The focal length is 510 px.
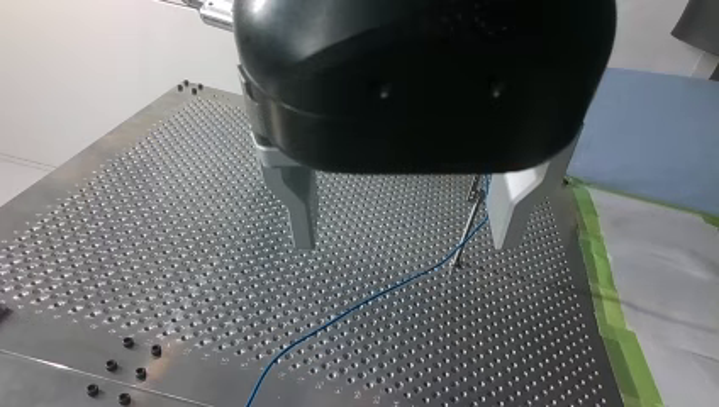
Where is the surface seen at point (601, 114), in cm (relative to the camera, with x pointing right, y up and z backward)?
(58.3, 26.0, -128.0)

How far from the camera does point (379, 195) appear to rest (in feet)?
2.806

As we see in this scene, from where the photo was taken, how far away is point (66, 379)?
0.477 meters

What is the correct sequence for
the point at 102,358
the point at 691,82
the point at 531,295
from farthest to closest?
the point at 691,82 > the point at 531,295 > the point at 102,358

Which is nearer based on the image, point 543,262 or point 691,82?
point 543,262

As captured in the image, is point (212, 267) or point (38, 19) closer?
point (212, 267)

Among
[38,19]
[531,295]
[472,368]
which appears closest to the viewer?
[472,368]

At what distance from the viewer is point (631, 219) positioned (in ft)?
3.147

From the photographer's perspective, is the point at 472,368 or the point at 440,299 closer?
the point at 472,368

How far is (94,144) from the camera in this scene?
81.5cm

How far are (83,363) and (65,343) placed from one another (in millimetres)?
34

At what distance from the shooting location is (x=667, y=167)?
3.835 ft

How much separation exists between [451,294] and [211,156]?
0.457 metres

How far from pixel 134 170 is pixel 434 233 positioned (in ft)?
1.524

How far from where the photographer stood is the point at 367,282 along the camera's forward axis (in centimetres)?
66.9

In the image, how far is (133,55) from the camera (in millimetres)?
1578

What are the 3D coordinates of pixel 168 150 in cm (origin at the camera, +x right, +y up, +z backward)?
(-32.2, 11.4, -84.7)

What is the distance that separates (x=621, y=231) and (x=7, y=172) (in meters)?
2.010

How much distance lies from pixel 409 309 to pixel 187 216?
33.0 cm

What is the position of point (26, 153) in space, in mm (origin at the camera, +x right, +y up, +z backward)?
(-1236, 240, -1883)

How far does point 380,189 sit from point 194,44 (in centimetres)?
95.5

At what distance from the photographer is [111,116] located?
67.84 inches

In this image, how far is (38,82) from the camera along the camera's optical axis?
170.5 cm
